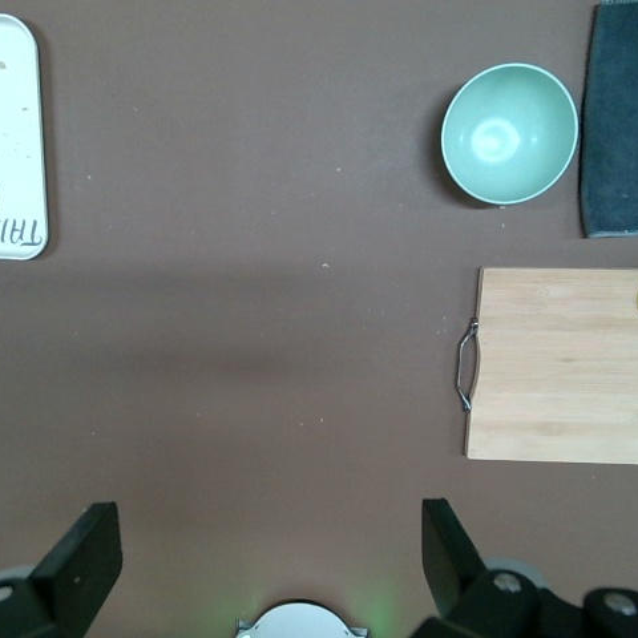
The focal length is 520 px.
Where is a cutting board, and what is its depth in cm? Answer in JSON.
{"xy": [578, 378], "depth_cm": 60.6}
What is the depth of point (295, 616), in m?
0.690
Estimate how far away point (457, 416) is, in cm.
63.4
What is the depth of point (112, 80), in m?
0.571
